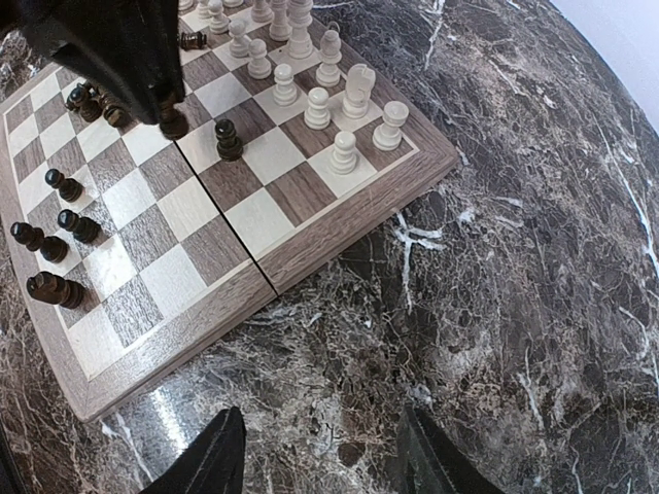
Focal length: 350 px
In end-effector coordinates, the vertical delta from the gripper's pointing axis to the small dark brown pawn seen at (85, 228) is twenty-one millimetres up.
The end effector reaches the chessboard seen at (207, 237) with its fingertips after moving sixty-two millimetres to the left, twelve millimetres up and one hundred nine millimetres forward.
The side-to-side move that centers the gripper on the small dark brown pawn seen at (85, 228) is one hundred thirty-eight millimetres to the left.
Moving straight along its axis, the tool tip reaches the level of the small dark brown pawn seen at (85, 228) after one hundred millimetres.
